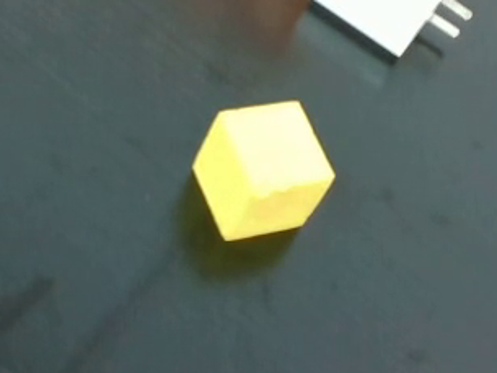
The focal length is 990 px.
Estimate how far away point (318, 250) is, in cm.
38.7
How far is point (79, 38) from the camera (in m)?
0.410
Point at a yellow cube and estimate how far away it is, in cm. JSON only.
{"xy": [263, 171], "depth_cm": 35.5}
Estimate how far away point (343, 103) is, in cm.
44.0
